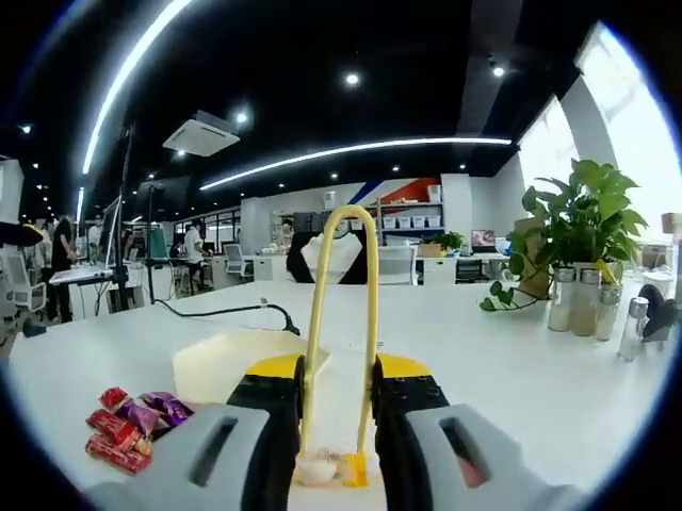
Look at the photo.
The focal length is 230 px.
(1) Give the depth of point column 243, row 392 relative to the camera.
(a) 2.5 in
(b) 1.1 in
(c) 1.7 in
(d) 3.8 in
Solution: (a)
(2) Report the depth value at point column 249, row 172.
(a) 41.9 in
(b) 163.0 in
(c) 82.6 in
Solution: (b)
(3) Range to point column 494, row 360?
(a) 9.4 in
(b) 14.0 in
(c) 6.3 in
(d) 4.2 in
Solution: (a)
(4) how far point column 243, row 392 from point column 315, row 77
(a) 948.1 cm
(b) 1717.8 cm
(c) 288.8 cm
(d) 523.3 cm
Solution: (c)
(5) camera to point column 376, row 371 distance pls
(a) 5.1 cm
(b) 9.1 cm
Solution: (b)
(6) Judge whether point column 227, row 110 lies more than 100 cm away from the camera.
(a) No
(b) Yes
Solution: (b)
